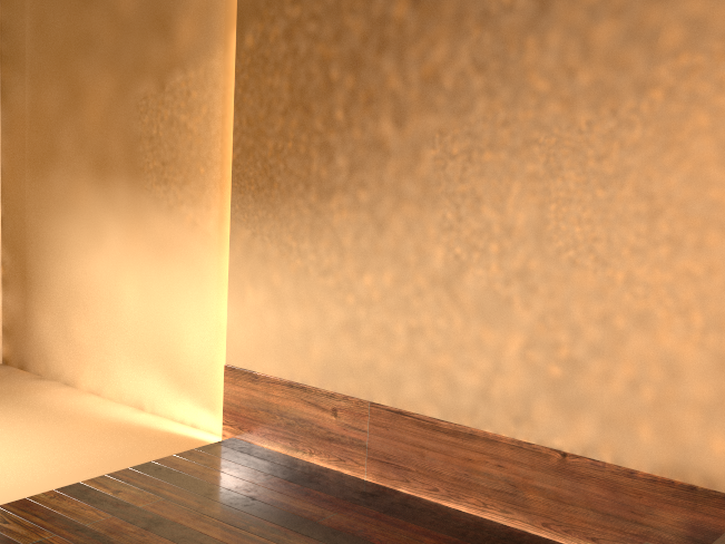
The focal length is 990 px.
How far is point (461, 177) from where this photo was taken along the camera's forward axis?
3.53 m

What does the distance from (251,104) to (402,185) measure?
836 mm

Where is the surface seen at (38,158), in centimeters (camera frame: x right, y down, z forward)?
(-168, -59, 508)

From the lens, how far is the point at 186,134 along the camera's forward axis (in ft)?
14.5

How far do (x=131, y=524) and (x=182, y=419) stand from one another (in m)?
1.32

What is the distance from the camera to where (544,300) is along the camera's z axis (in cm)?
337

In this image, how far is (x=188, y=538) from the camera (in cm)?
321

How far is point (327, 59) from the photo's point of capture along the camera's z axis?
385 cm

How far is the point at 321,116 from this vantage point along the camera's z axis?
12.8 ft

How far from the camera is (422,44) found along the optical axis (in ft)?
11.8

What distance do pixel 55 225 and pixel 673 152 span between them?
3215 millimetres

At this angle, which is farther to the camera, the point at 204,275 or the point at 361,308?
the point at 204,275

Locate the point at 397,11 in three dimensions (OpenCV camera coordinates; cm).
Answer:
(12, -95, 364)

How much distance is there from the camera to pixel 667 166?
3083 mm

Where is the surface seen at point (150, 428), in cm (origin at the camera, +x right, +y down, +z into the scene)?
(-98, 72, 450)

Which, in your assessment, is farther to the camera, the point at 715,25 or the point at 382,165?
the point at 382,165

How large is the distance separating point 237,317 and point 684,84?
2084 mm

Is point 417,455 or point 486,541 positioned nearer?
point 486,541

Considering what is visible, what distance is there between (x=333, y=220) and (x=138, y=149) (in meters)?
1.25

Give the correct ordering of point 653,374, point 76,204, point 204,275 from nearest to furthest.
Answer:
point 653,374 → point 204,275 → point 76,204

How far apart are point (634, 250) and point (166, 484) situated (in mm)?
1897

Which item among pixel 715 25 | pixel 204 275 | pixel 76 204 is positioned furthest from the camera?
pixel 76 204

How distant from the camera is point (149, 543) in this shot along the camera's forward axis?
316cm
